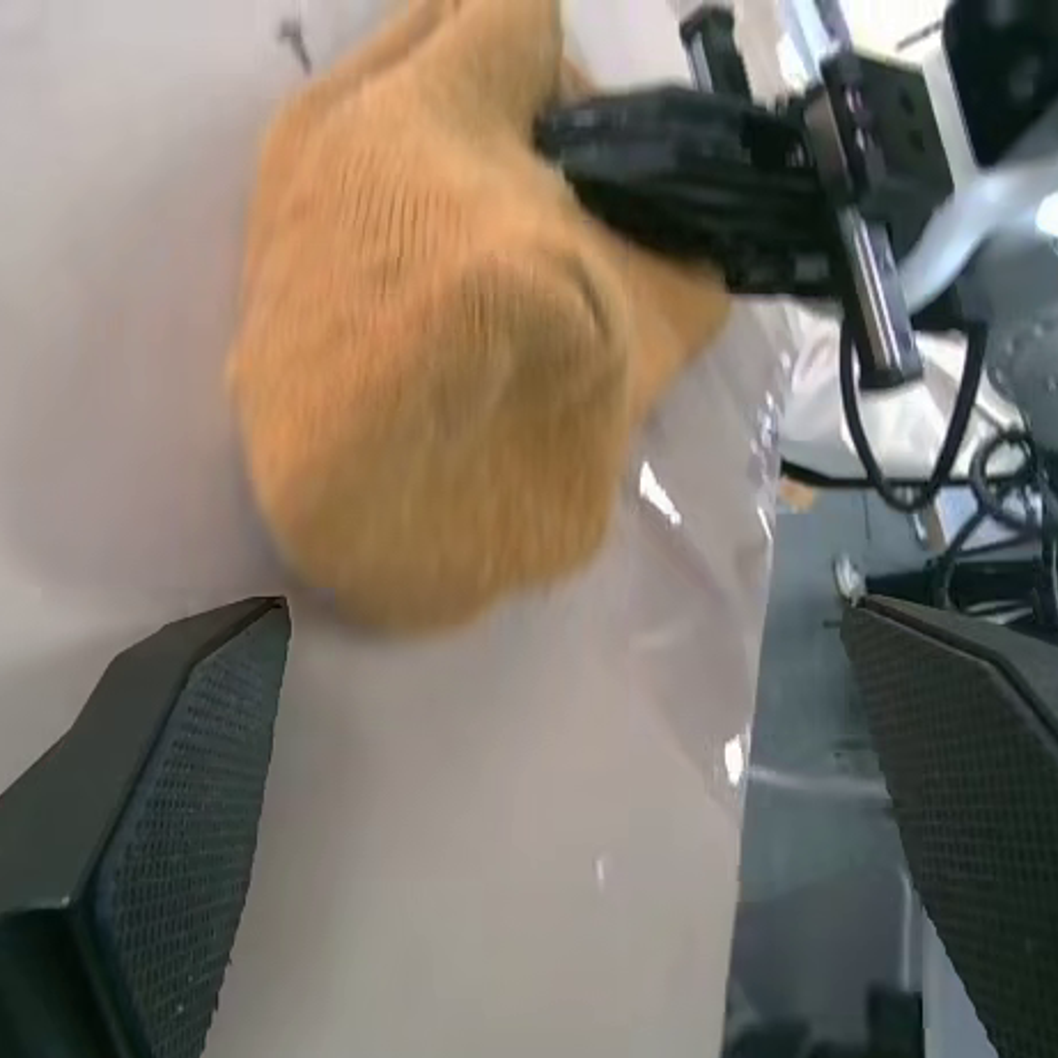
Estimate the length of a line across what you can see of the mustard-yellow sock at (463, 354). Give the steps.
Actual size ~ 8.2 cm
Opposite edges: (310, 88), (584, 563)
Size in the image = sqrt((584 - 310)**2 + (563 - 88)**2) = 548 px
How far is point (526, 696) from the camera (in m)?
0.147
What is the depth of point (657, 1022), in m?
0.153
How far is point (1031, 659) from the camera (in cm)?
7.7
